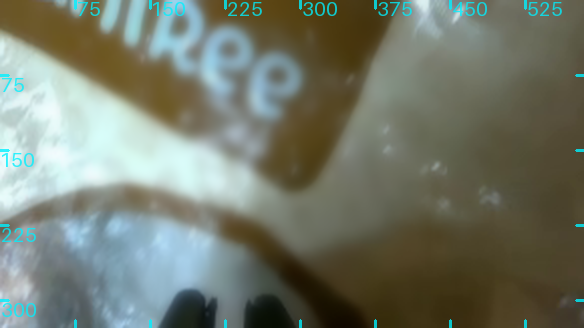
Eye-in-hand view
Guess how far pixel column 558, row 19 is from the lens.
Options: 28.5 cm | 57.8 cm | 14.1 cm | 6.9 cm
6.9 cm
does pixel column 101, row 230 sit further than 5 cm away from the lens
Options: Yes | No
Yes
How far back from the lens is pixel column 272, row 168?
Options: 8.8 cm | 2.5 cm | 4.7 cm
8.8 cm
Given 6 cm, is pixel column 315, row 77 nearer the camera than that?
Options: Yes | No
No
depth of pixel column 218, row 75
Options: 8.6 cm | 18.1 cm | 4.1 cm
8.6 cm
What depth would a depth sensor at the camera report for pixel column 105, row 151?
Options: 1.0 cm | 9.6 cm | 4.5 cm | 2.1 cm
9.6 cm
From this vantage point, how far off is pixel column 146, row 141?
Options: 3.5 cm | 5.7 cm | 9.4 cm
9.4 cm
